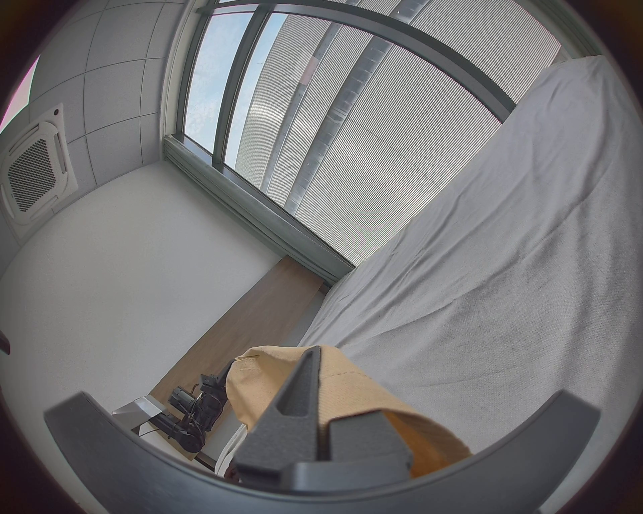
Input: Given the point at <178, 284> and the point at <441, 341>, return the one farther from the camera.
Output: The point at <178, 284>
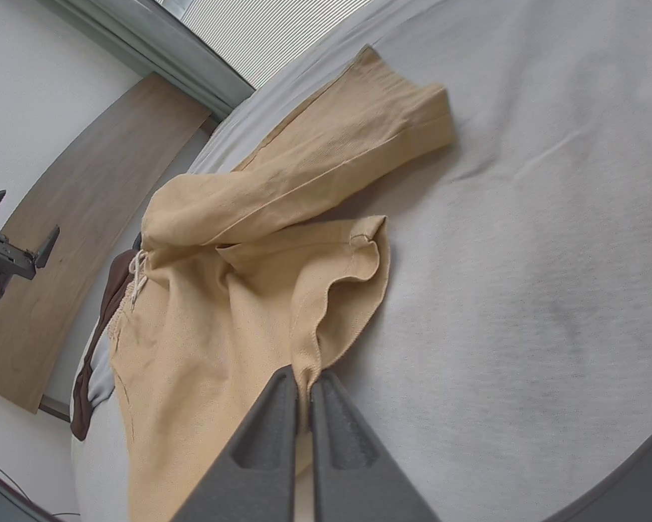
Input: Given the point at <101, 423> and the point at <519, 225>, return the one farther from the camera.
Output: The point at <101, 423>
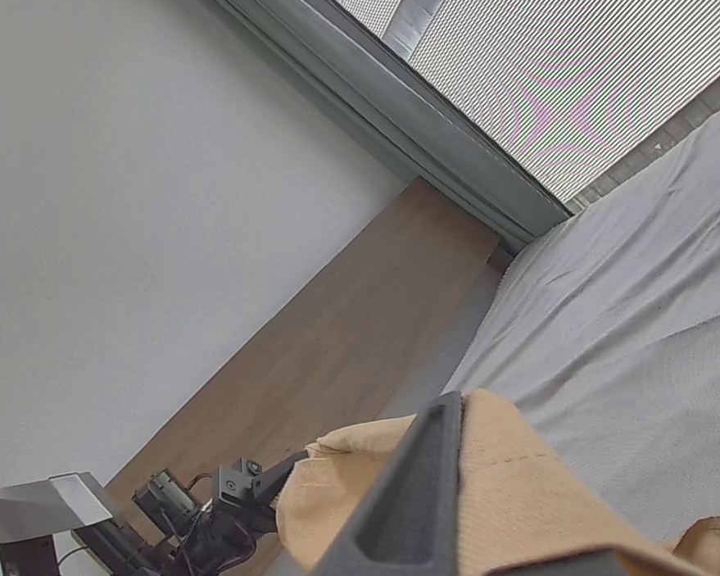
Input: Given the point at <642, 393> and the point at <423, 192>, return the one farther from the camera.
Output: The point at <423, 192>
